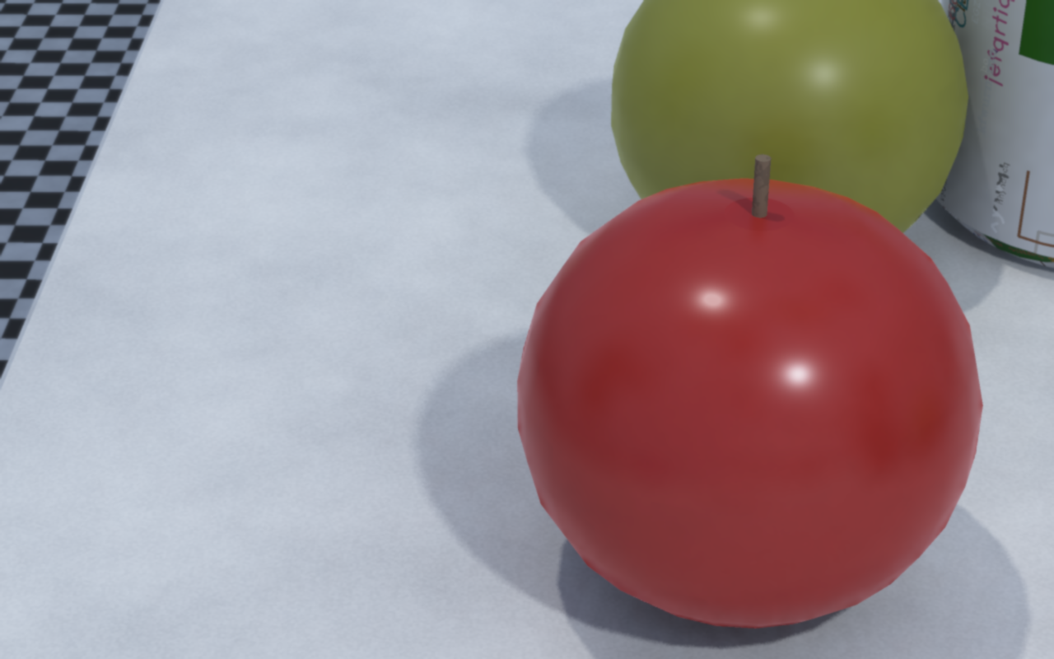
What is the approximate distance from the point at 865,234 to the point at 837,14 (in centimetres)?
9.9

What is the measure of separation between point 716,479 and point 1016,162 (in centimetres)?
16.6

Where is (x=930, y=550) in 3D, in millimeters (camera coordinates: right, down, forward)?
(74, 41, 366)

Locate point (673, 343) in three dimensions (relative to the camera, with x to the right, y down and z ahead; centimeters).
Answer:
(2.3, 0.2, 30.9)

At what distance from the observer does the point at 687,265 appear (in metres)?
0.32

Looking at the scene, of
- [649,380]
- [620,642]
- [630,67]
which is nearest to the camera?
[649,380]

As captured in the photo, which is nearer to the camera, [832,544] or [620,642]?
[832,544]

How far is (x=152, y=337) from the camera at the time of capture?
429 mm

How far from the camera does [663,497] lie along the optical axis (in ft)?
1.02

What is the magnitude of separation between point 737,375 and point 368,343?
139mm

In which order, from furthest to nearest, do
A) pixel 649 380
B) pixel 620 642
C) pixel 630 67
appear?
pixel 630 67 > pixel 620 642 > pixel 649 380

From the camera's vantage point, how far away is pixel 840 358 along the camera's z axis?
1.006 ft

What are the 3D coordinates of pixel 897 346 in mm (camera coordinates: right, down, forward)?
(58, 3, 311)

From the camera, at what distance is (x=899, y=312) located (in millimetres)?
314

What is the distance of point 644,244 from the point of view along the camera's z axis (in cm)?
32.3

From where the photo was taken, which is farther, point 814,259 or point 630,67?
point 630,67

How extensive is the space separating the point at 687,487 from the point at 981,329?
0.477ft

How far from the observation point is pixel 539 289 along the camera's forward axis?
0.45 meters

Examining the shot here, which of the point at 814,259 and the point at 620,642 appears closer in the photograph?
the point at 814,259

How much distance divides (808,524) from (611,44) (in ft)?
0.90

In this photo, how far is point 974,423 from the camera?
0.33 m

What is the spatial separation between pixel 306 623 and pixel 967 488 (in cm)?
12.9

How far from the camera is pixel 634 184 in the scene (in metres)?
0.44
